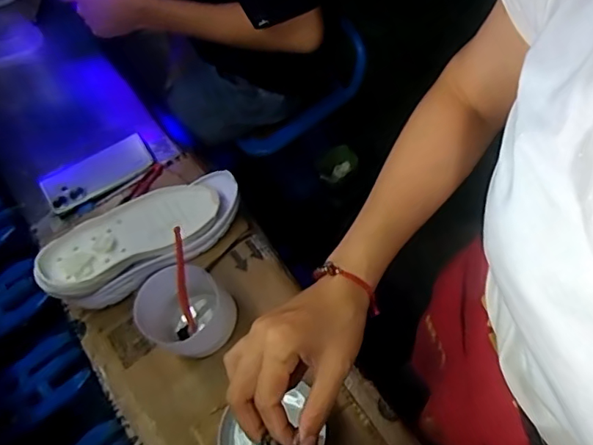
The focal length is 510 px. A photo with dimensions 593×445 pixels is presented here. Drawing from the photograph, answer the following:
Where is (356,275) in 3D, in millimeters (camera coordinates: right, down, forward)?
(47, 40, 386)

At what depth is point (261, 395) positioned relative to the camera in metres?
0.352

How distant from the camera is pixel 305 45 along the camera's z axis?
2.412 ft

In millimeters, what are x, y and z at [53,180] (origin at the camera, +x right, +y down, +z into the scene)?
(-367, -69, 852)

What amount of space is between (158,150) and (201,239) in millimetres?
228

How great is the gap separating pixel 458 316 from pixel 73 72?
891 mm

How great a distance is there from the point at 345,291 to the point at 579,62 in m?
0.222

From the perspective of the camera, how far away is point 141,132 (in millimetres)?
881

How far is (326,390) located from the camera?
357 millimetres

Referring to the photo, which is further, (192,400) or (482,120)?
(192,400)

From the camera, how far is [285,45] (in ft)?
2.408

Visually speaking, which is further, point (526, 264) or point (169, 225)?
point (169, 225)

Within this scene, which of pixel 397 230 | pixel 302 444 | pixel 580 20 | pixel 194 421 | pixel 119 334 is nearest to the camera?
pixel 580 20

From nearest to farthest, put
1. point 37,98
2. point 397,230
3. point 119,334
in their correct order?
1. point 397,230
2. point 119,334
3. point 37,98

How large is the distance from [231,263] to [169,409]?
0.188 meters

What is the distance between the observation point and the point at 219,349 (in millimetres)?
670

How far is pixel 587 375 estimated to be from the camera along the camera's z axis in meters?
0.224

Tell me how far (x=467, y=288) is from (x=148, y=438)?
0.419 m

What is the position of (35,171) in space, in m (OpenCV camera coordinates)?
(-0.410, -0.086, 0.889)

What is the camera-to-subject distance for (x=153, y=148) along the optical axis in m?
0.867

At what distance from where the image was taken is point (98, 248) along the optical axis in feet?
2.304

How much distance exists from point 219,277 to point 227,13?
37.6cm

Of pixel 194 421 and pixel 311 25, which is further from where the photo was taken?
pixel 311 25
